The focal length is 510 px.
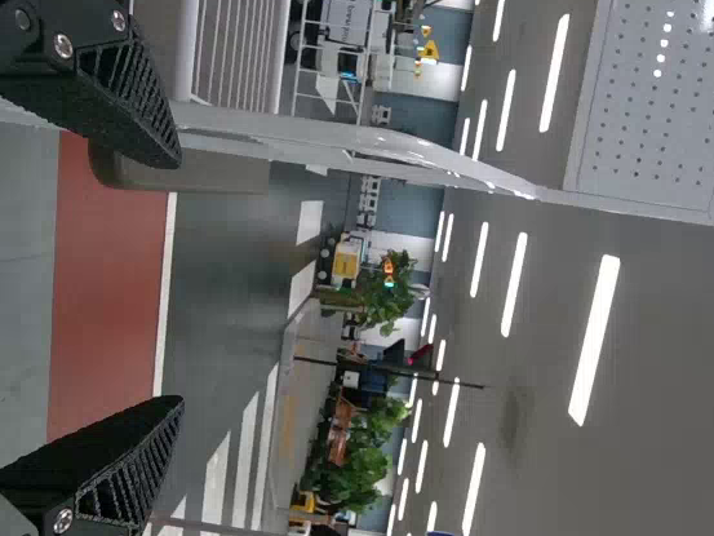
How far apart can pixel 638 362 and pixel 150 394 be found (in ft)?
9.263

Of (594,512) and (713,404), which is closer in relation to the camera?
(713,404)

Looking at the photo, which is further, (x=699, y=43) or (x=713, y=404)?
(x=713, y=404)

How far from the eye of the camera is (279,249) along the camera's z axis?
5409 millimetres

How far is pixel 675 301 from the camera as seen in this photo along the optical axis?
8.863 feet

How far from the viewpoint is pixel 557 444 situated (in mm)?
4069

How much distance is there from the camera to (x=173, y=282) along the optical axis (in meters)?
2.795

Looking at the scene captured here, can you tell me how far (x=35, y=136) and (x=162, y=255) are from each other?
1.066m

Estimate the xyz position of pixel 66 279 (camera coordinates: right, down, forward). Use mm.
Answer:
(-1031, 42, 1840)

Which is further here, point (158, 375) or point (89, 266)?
point (158, 375)

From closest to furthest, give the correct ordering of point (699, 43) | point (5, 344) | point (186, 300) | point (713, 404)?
point (699, 43)
point (5, 344)
point (713, 404)
point (186, 300)

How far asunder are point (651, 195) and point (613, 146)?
2.90 inches

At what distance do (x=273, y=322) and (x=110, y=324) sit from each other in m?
3.358

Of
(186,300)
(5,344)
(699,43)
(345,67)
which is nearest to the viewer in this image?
(699,43)

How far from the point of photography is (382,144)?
1.107ft

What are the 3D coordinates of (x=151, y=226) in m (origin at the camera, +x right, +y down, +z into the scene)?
(-0.963, -0.194, 2.431)

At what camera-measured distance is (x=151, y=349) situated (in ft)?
8.619

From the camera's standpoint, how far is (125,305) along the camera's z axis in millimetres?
2297

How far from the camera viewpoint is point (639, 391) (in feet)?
9.695

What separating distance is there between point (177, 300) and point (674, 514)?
112.89 inches

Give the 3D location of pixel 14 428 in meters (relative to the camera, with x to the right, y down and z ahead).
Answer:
(-1.117, 0.526, 1.682)

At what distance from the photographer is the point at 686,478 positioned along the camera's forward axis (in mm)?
2425

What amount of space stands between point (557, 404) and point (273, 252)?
9.731 feet
